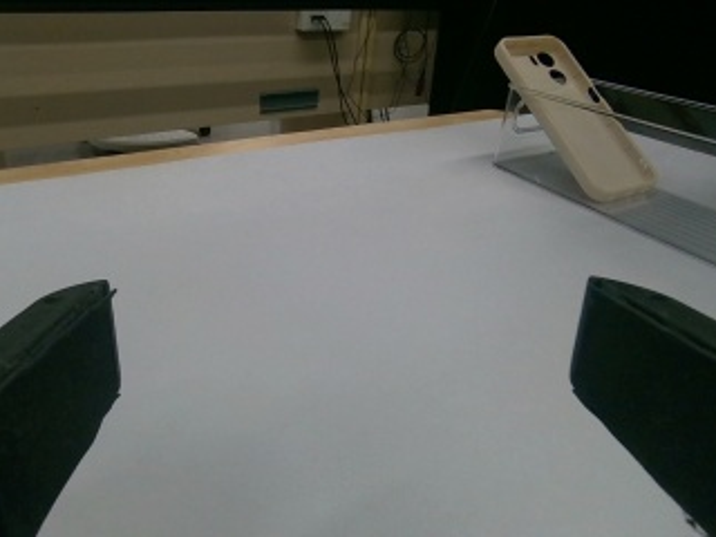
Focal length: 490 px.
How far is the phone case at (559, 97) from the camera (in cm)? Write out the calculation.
Physical size ≈ 16.9 cm
Opposite edges: (515, 37), (630, 195)
Size in pixels = √((630 − 515)² + (195 − 37)²) = 195 px
Depth = focal length × physical size / size in pixels = 490 × 16.9 / 195 = 42.5 cm
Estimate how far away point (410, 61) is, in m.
1.704
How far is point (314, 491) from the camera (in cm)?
16.8
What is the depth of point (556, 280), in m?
0.288
